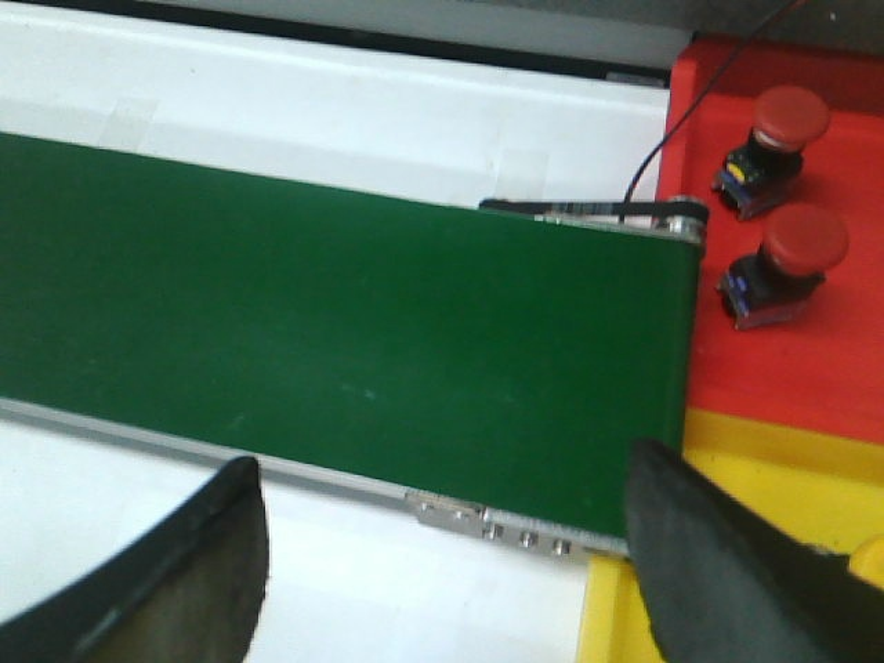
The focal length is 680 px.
> Which direction, left or right, would you tug the yellow tray at 815,484 to get it farther from the middle of the image?
right
> Where would the red plastic tray at 808,372 land, top or bottom, once the image is given a quarter-turn clockwise?
bottom
